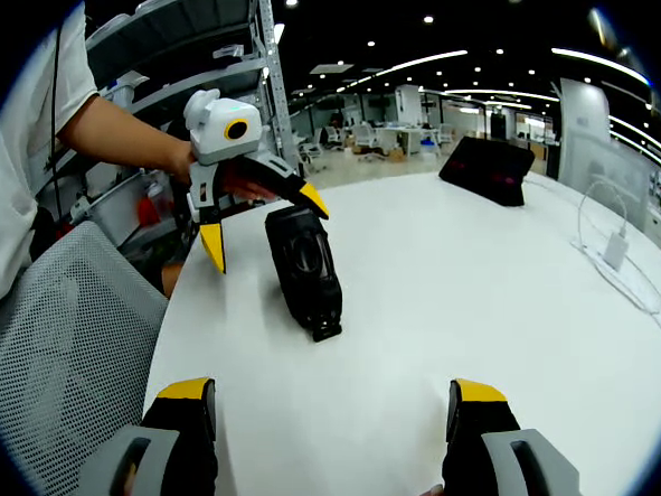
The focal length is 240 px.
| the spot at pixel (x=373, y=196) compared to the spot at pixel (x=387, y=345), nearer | the spot at pixel (x=387, y=345) |
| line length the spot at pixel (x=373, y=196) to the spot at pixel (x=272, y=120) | 106.8 cm |
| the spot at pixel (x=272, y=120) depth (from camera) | 119.4 cm |
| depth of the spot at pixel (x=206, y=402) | 7.6 cm |
